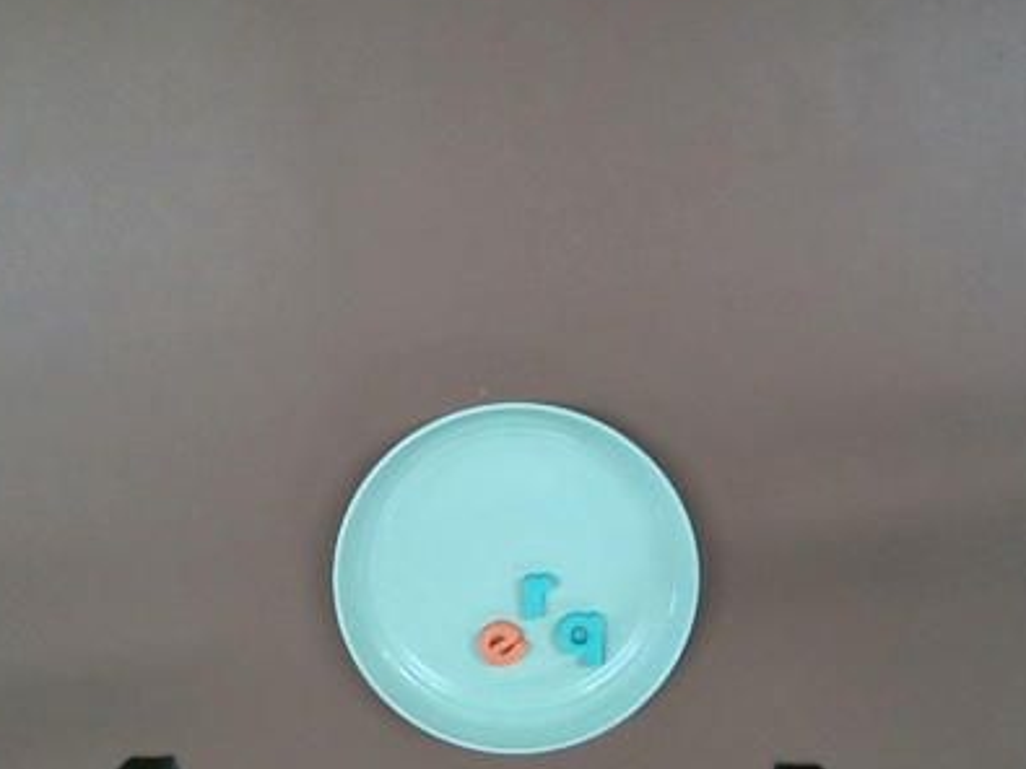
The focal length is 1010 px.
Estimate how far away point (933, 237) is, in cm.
54.8
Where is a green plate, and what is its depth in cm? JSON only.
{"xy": [520, 518], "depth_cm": 56.3}
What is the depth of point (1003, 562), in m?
0.58
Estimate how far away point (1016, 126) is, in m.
0.54
